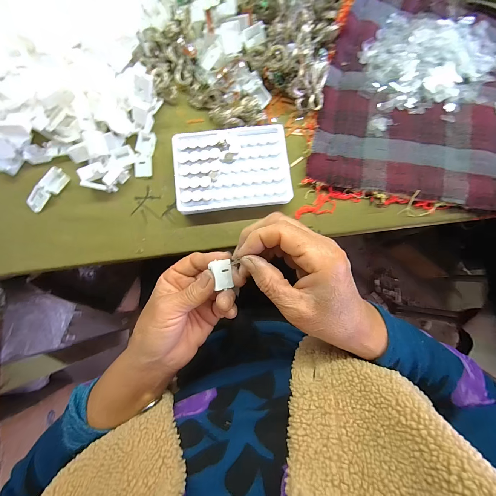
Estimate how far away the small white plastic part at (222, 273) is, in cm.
23.4
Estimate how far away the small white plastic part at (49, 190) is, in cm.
29.7
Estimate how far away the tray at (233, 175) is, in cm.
29.7
